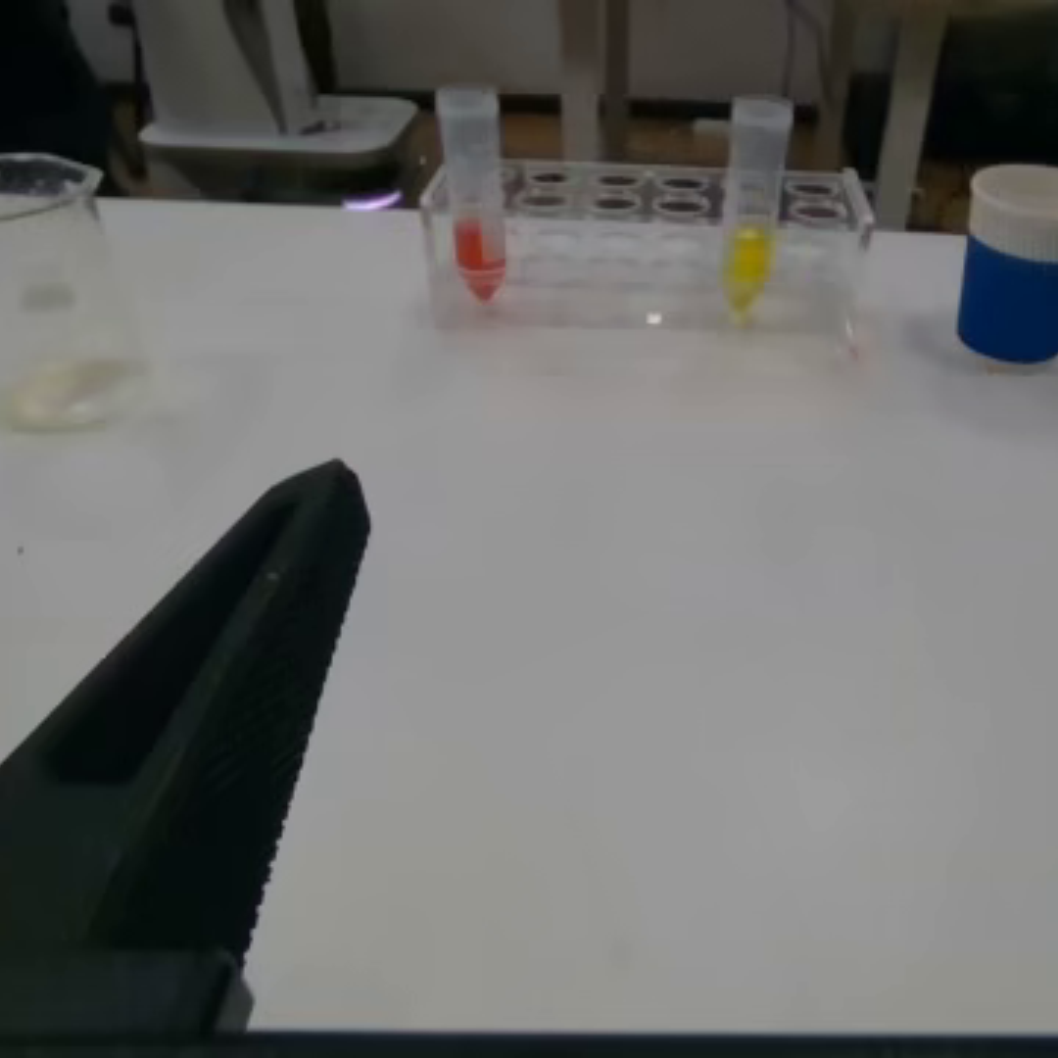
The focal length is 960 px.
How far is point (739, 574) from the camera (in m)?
0.395
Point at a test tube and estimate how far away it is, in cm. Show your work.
Position in the image: (465, 101)
Endpoints: (466, 88), (481, 299)
Span in the image = √((481 − 466)² + (299 − 88)²) = 212 px
True span ≈ 10.9 cm
Depth = focal length × true span ÷ span in the image = 960 × 10.9 ÷ 212 = 49.4 cm
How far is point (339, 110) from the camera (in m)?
2.280
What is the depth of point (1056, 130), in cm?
298.1
